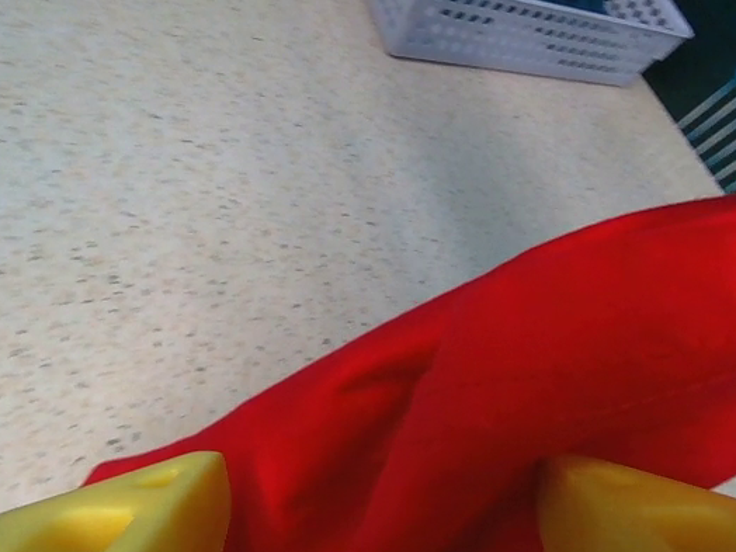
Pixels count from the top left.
Q: depth from camera for the t-shirt @ (x=597, y=340)
[cm]
A: 8.5 cm
Q: depth from camera for the point at (x=24, y=311)
[cm]
A: 27.2 cm
Q: depth from camera for the basket @ (x=527, y=35)
[cm]
A: 49.3 cm
